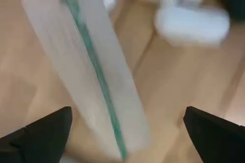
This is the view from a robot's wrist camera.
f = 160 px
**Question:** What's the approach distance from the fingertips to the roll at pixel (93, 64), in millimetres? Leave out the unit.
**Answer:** 80

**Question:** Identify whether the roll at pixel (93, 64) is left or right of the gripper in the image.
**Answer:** left

